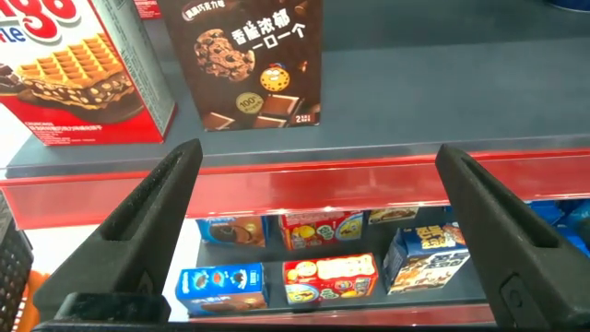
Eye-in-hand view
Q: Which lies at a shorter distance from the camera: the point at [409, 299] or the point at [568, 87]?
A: point at [568, 87]
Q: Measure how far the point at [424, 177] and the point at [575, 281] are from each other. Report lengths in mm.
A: 150
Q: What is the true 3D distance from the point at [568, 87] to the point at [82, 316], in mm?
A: 345
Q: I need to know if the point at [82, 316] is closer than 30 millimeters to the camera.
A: no
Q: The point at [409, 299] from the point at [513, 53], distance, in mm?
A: 382
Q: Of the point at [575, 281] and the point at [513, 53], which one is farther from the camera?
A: point at [513, 53]
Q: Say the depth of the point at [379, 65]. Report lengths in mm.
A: 277
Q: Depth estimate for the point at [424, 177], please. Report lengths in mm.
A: 215
